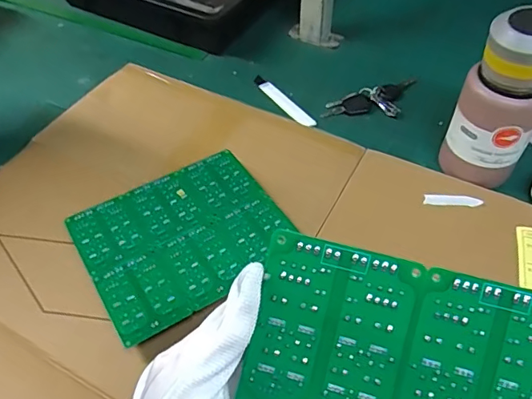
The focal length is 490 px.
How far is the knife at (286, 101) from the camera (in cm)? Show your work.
Edges: (255, 76), (313, 127)
Actual span parallel to the image plane ≈ 11.3 cm
Apparent span = sqrt((313 - 255)^2 + (127 - 76)^2) = 77 px
Depth = focal length * actual span / apparent span = 490 * 11.3 / 77 = 71.9 cm
